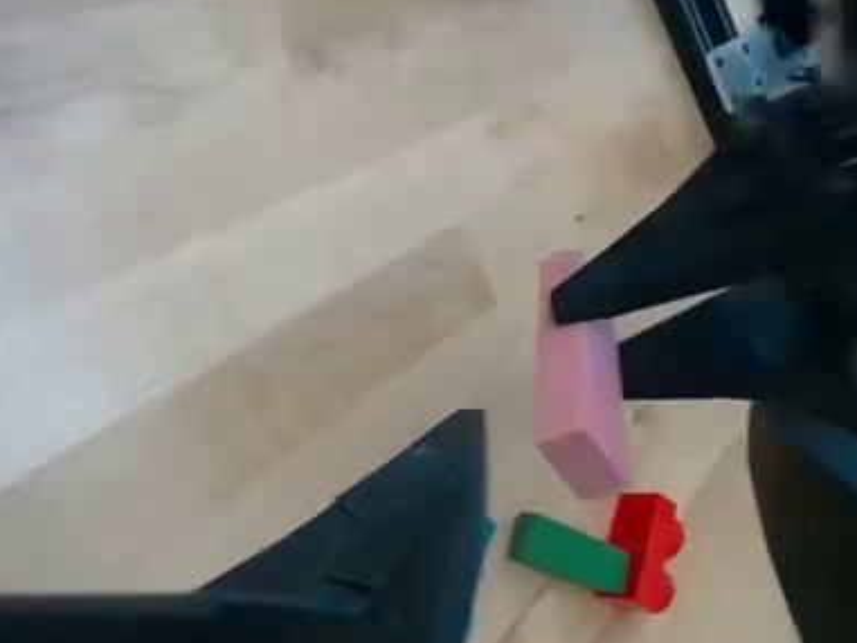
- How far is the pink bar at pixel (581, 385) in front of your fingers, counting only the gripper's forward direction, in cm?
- 6.9 cm
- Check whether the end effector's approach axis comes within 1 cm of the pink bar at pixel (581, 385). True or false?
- false
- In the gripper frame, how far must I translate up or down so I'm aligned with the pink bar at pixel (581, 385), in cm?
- down: 2.3 cm
